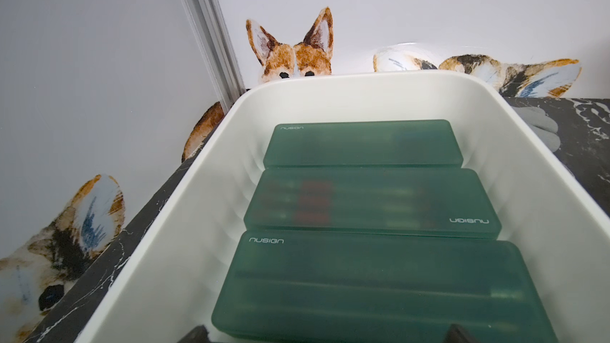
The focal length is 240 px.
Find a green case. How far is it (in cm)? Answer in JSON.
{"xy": [398, 201], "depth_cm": 19.5}
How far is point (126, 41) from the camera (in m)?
0.289
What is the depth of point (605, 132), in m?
0.279
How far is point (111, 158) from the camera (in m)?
0.281
